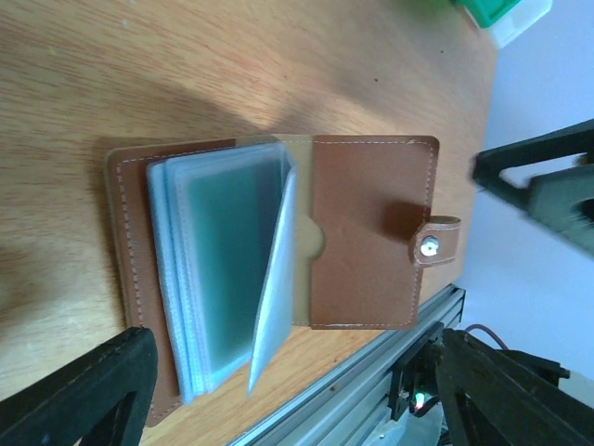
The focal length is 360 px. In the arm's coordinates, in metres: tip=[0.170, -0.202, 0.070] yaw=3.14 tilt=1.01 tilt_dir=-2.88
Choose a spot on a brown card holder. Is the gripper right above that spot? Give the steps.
Brown card holder: pixel (364, 223)
Where the gripper would land: (165, 298)
Error right in the image ~ 0.090 m
Error up in the image ~ 0.013 m
Image right, in the arm's axes = (cos(yaw), sin(yaw)) = (cos(3.14), sin(3.14)) = (-1.000, 0.002)
Image up, in the arm's axes = (-sin(yaw), cos(yaw)) = (-0.002, -1.000)
Move = error right * image right + error up * image up = 0.090 * (-1.000, 0.002) + 0.013 * (-0.002, -1.000) = (-0.090, -0.013) m
New position = tip + move = (0.170, -0.202) + (-0.090, -0.013) = (0.080, -0.215) m
Length of the move = sqrt((-0.090)**2 + (-0.013)**2) = 0.091 m
Lined up (within 0.02 m)? 0.091 >= 0.02, so no
